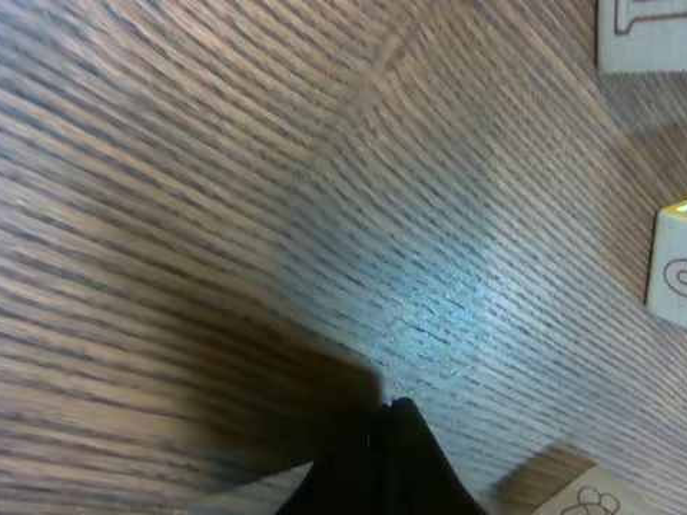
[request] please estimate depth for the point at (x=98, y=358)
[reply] From where the picture was taken, the point at (x=98, y=358) is about 7.3 cm away.
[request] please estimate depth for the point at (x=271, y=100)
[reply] From where the picture was taken, the point at (x=271, y=100) is about 7.1 cm away.
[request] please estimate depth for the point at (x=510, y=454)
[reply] From where the picture was taken, the point at (x=510, y=454) is about 12.2 cm away.
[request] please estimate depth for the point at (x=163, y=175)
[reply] From where the picture was taken, the point at (x=163, y=175) is about 6.9 cm away.
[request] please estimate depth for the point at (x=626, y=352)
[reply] From where the picture was taken, the point at (x=626, y=352) is about 12.9 cm away.
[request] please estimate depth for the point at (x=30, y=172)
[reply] From where the picture was taken, the point at (x=30, y=172) is about 6.3 cm away.
